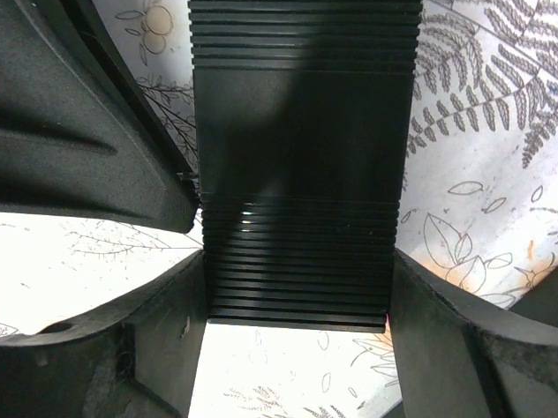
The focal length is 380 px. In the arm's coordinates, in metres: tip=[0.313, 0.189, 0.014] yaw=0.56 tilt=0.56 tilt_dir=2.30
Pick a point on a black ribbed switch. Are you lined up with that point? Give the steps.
Black ribbed switch: pixel (305, 64)
Where the gripper would land: (297, 257)
Offset right in the picture ≈ 0.006 m
Offset up in the picture ≈ 0.070 m
Picture right, in the arm's axes = (cos(yaw), sin(yaw)) = (cos(0.56), sin(0.56)) = (0.847, 0.531)
Picture up, in the arm's axes = (-sin(yaw), cos(yaw)) = (-0.531, 0.847)
Move = offset right * picture right + offset up * picture up = 0.006 * (0.847, 0.531) + 0.070 * (-0.531, 0.847) = (-0.032, 0.062) m
Goal = tip + move = (0.313, 0.189) + (-0.032, 0.062) = (0.281, 0.251) m
Length of the move = sqrt((-0.032)^2 + 0.062^2) = 0.070 m
Lined up (within 0.02 m)? 0.070 >= 0.02, so no
